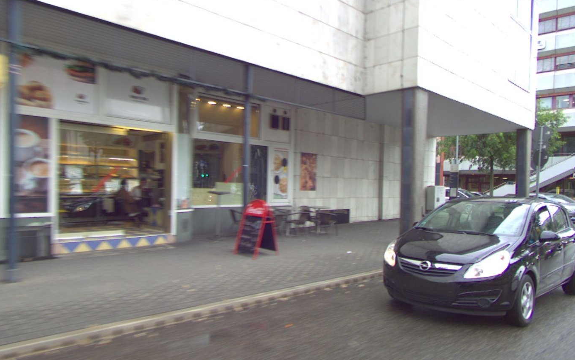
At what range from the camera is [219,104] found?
11.9 m

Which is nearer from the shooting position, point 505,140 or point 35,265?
point 35,265

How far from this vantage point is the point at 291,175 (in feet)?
43.8

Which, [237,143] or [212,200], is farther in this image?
[237,143]

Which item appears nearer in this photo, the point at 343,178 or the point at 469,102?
the point at 469,102

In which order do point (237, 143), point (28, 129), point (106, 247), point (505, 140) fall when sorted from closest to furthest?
point (28, 129) < point (106, 247) < point (237, 143) < point (505, 140)

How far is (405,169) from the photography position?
36.4ft

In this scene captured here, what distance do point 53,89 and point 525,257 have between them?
7.63 meters

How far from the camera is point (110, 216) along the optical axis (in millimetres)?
11574

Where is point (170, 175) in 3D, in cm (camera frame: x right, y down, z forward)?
(-262, -9, 921)

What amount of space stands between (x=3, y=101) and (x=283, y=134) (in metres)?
8.00

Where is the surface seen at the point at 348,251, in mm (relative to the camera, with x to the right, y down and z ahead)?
(1332, 1518, 9492)

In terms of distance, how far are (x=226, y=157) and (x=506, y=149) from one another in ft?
80.2

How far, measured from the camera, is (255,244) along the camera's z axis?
372 inches

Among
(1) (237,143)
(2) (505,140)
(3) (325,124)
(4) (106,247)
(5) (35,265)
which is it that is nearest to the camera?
(5) (35,265)

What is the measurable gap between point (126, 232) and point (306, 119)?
7200 mm

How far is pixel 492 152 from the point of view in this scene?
102 ft

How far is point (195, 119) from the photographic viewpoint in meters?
10.5

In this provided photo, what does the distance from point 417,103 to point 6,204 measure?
9.27m

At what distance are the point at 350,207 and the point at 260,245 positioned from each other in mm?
8256

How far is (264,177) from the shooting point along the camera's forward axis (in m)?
12.4

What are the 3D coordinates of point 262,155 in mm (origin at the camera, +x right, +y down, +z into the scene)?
(-760, -680, 12329)

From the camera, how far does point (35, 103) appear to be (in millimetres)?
7004
